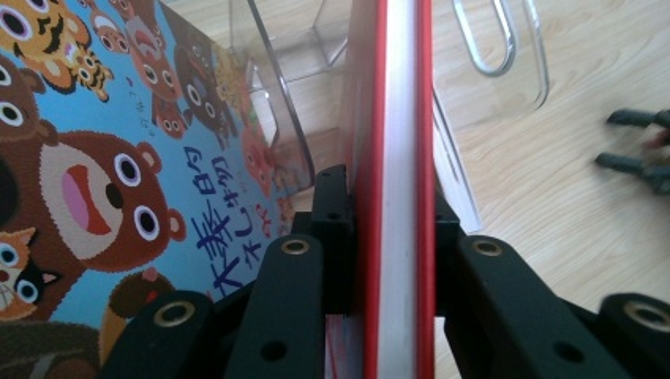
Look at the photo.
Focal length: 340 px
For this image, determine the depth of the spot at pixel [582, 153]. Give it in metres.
It's about 0.414 m away.
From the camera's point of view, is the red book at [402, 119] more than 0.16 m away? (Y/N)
N.
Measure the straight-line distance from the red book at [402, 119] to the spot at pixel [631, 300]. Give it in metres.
Best guess: 0.054 m.
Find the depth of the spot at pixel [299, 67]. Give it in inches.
I'd estimate 12.7 in.
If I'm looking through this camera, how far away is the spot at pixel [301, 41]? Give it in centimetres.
Close to 32.6 cm.
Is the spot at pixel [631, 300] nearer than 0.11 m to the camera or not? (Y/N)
Y.
